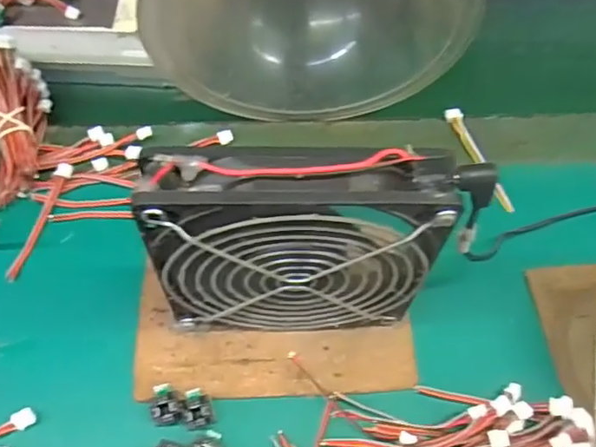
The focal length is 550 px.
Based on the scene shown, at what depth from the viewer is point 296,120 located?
0.37m

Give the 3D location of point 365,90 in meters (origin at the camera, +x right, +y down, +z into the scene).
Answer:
(0.044, -0.087, 0.359)

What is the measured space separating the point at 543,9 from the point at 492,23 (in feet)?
0.14

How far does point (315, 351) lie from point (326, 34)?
189 mm

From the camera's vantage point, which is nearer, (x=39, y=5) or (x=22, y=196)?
(x=22, y=196)

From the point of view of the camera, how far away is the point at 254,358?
11.23 inches

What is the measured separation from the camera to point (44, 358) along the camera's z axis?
28.7 centimetres

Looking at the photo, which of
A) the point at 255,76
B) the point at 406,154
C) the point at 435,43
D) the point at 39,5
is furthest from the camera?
the point at 39,5

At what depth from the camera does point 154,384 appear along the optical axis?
10.72 inches

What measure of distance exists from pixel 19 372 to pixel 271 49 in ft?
0.76

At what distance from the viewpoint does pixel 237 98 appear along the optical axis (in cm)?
35.2

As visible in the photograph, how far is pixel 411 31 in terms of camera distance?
0.32m

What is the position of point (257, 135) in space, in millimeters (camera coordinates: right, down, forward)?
(-27, -58, 366)

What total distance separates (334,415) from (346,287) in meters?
0.07

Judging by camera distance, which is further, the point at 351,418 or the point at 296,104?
the point at 296,104

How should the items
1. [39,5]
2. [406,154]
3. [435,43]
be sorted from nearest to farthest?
[406,154]
[435,43]
[39,5]

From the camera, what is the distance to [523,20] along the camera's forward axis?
1.589 ft

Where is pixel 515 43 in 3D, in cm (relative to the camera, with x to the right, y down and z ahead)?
(19.6, -16.1, 49.0)

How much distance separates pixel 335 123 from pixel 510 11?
23.1cm

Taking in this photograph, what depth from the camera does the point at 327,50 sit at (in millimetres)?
341

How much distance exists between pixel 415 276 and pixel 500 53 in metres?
0.34

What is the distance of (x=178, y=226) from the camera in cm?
20.1
